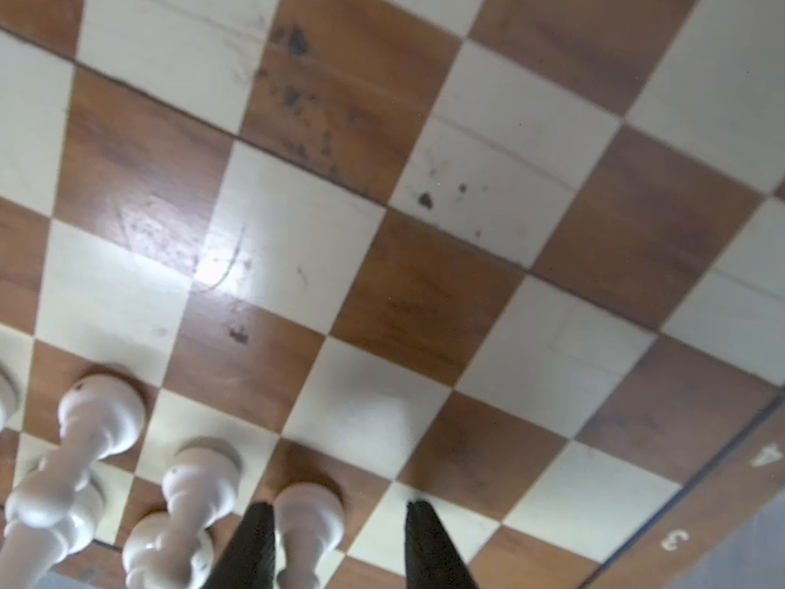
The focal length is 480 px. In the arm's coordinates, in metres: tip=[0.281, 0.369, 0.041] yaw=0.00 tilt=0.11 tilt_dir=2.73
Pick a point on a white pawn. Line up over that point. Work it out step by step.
White pawn: pixel (301, 572)
Where the gripper would land: (335, 513)
Gap right in the image ≈ -0.006 m
Gap up in the image ≈ -0.003 m
Image right, in the arm's axes = (cos(yaw), sin(yaw)) = (cos(0.00), sin(0.00)) = (1.000, 0.000)
Image up, in the arm's axes = (-sin(yaw), cos(yaw)) = (0.000, 1.000)
Move = gap right × image right + gap up × image up = -0.006 × (1.000, 0.000) + (-0.003) × (0.000, 1.000) = (-0.006, -0.003) m
Target = tip + move = (0.281, 0.369) + (-0.006, -0.003) = (0.275, 0.366) m
Distance to move = √((-0.006)² + (-0.003)²) = 0.007 m
Lined up already (within 0.02 m)? 0.007 < 0.02, so yes
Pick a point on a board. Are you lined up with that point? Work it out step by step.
Board: pixel (409, 299)
Where the gripper would land: (335, 513)
Gap right in the image ≈ 0.012 m
Gap up in the image ≈ 0.045 m
Image right, in the arm's axes = (cos(yaw), sin(yaw)) = (cos(0.00), sin(0.00)) = (1.000, 0.000)
Image up, in the arm's axes = (-sin(yaw), cos(yaw)) = (0.000, 1.000)
Move = gap right × image right + gap up × image up = 0.012 × (1.000, 0.000) + 0.045 × (0.000, 1.000) = (0.012, 0.045) m
Target = tip + move = (0.281, 0.369) + (0.012, 0.045) = (0.293, 0.414) m
Distance to move = √(0.012² + 0.045²) = 0.047 m
Lined up (within 0.02 m)? 0.047 ≥ 0.02, so no
